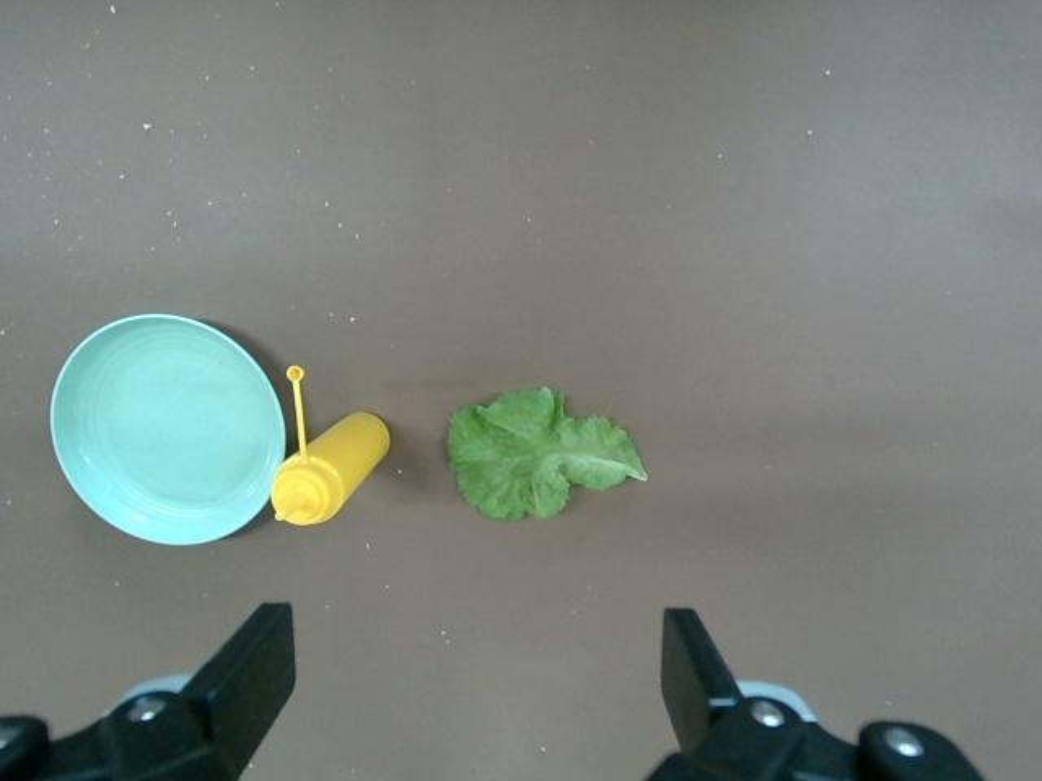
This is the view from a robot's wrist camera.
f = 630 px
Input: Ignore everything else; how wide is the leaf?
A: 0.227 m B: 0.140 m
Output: B
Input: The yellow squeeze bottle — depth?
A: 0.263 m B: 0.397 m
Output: B
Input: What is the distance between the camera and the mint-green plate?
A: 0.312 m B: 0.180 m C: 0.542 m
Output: C
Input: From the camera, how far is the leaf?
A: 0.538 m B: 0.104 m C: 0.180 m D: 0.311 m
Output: A
